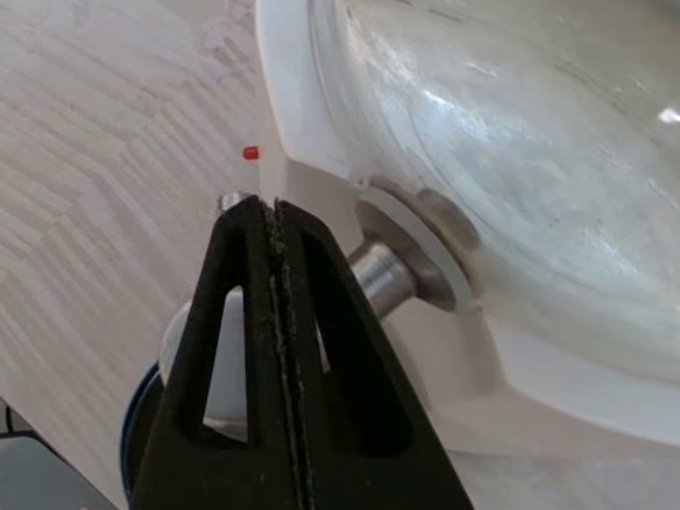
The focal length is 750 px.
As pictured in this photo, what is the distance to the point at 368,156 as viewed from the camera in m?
0.17

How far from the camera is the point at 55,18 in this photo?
44.9 cm

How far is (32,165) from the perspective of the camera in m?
0.43

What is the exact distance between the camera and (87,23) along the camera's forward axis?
0.45 metres

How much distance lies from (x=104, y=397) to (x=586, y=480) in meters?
0.25

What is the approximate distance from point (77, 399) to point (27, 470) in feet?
1.87

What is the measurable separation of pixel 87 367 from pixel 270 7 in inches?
11.12

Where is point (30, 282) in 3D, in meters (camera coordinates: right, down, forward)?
(-0.181, 0.016, 0.413)

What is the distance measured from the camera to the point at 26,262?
415mm

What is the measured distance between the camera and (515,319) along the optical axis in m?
0.17

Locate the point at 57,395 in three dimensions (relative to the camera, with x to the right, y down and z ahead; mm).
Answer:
(-159, 79, 398)

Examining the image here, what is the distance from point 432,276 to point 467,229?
0.042 feet

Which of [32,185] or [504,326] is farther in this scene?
[32,185]

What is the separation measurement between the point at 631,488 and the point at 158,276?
0.26m

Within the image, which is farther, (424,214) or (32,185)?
(32,185)

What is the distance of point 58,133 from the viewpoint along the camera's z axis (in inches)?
16.97

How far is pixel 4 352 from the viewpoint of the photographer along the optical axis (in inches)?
15.87

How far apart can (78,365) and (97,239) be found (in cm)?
7.3

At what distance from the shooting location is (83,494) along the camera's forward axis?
876 mm

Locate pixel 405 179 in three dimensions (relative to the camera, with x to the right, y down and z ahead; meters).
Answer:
(0.013, -0.016, 0.161)
